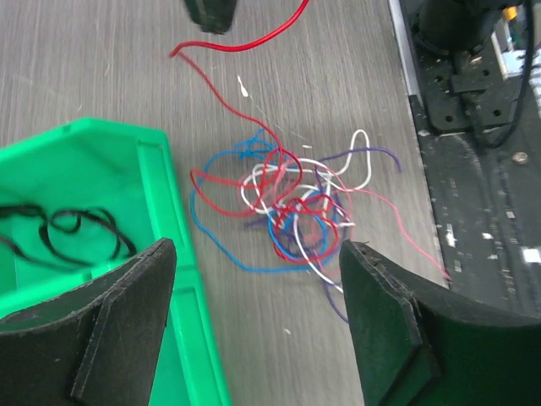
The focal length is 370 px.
Using depth, how far is the spot at <292, 280> from the spot at <247, 140>?
A: 133 mm
B: 249 mm
C: 71 mm
Answer: A
How far from the camera would you say the spot at <292, 280> is?
A: 299 mm
B: 658 mm
Answer: A
The spot at <2, 326> nearer to the lens than the spot at <393, 36>?
A: Yes
B: No
Answer: A
how far away is the spot at <525, 238> from the camera in this shot
A: 423 mm
B: 194 mm
C: 286 mm
Answer: C
How much distance separates the camera from the spot at <247, 140>?
A: 64 mm
B: 338 mm
C: 194 mm
D: 111 mm
Answer: B
Is the camera more than 100 mm away from the spot at <188, 182>?
A: No
B: Yes
Answer: B
